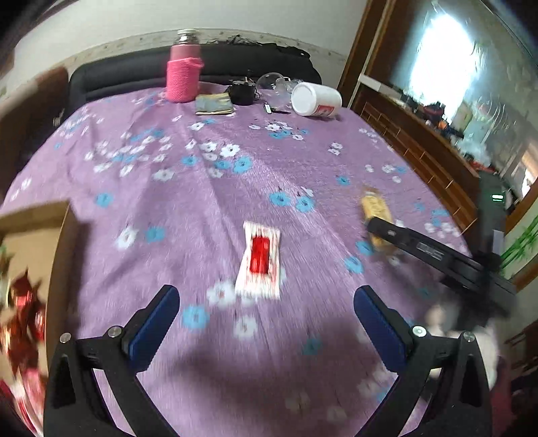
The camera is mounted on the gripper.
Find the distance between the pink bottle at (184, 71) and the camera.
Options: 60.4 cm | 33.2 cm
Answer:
33.2 cm
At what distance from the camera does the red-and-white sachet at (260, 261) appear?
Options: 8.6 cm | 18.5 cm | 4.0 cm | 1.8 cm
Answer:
18.5 cm
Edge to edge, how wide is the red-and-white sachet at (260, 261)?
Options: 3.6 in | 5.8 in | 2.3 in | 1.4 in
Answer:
1.4 in
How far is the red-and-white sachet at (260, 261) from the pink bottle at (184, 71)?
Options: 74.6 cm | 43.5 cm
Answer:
43.5 cm
